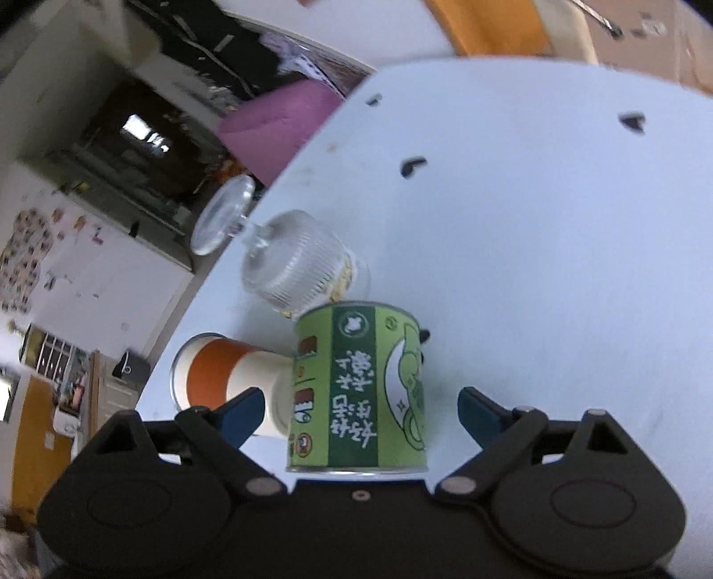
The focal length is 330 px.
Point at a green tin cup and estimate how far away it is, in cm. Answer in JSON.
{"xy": [356, 392], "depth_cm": 13.8}
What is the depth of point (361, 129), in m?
0.37
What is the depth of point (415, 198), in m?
0.26
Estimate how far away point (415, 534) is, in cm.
4.3
